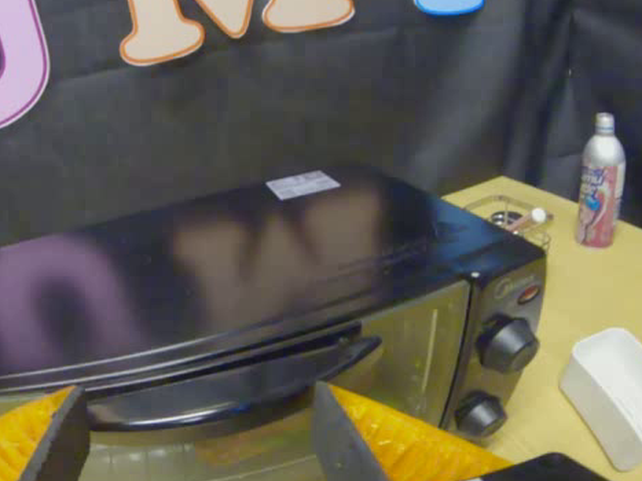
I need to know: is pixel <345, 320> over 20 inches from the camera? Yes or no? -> No.
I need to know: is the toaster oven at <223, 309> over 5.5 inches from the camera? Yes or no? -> Yes.
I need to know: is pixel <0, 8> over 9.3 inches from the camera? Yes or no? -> Yes.
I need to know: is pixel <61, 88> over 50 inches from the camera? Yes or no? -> No.
